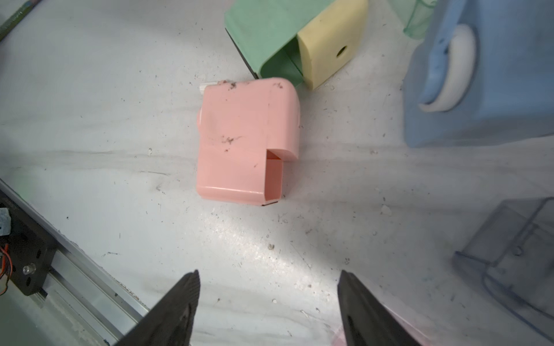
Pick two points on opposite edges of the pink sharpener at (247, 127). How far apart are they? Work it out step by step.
Physical span ≈ 7.3 cm
Opposite edges: (247, 203), (248, 81)
Apparent span = √((248 - 247)² + (203 - 81)²) = 122 px
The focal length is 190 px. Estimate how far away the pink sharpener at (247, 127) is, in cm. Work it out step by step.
Distance = focal length · physical span / apparent span = 190 · 7.3 / 122 = 11.4 cm
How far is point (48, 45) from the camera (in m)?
0.263
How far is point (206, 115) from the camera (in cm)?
13.1
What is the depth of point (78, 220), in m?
0.229
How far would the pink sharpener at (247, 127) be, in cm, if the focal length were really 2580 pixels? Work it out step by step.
Distance = focal length · physical span / apparent span = 2580 · 7.3 / 122 = 154.4 cm
